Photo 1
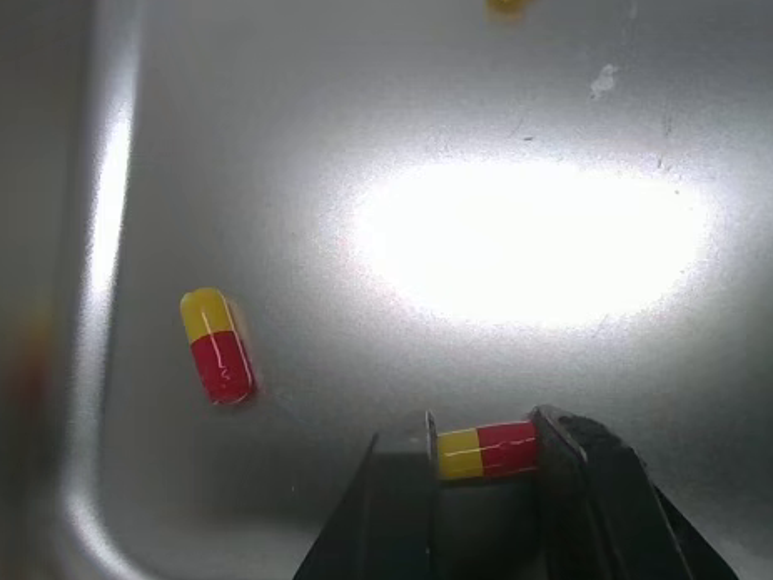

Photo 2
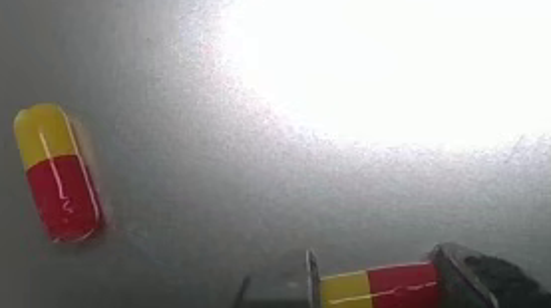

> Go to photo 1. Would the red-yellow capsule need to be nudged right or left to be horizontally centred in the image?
Right.
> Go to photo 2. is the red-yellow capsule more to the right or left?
Left.
